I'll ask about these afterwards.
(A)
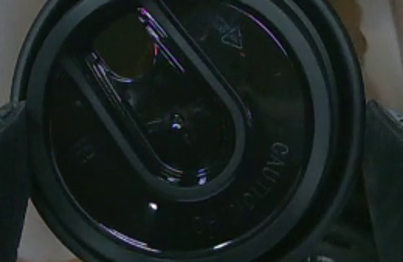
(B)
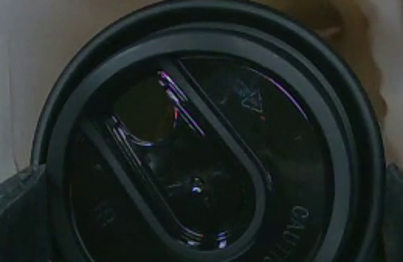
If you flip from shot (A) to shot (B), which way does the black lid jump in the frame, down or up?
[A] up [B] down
B
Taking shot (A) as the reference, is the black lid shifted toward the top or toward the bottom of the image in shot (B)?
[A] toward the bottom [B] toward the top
A
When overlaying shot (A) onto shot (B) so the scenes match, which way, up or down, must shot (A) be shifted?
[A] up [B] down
B
